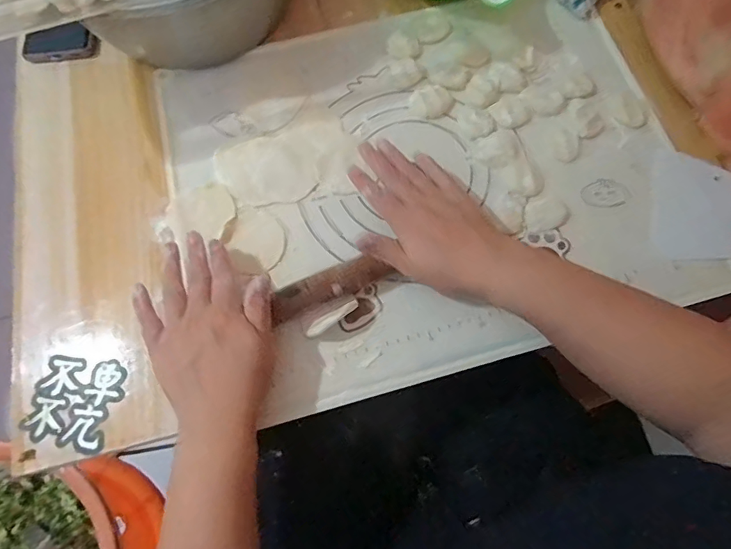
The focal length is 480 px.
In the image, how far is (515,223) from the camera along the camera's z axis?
1.482ft

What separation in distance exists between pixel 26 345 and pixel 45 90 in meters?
0.284

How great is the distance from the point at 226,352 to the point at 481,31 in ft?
1.434

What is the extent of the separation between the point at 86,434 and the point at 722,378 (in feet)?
1.608

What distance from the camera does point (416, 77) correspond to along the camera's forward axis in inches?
20.17

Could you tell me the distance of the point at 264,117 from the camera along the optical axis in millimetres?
502

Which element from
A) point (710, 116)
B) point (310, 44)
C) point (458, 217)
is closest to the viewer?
point (458, 217)

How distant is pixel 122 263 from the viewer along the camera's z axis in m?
0.466

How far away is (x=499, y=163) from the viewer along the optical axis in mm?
464

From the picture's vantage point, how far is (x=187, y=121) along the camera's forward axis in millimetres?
514

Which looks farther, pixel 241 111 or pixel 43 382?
pixel 241 111

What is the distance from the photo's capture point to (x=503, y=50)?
51.2 cm

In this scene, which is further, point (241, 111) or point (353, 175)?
point (241, 111)

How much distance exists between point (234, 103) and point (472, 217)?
29.1 cm

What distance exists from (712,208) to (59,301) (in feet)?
2.076

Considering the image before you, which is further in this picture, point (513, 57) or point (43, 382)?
point (513, 57)

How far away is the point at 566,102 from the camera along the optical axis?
1.629 feet

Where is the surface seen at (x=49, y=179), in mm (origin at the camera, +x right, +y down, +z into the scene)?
(-320, -97, 500)

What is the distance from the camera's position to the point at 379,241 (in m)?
0.398

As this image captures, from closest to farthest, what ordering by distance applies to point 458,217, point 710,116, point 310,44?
point 458,217
point 710,116
point 310,44

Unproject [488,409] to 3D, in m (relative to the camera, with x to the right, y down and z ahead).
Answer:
(0.119, 0.131, 0.460)

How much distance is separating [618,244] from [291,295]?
1.009ft

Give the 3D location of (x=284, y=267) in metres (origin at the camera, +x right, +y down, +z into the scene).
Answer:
(-0.075, -0.007, 0.451)
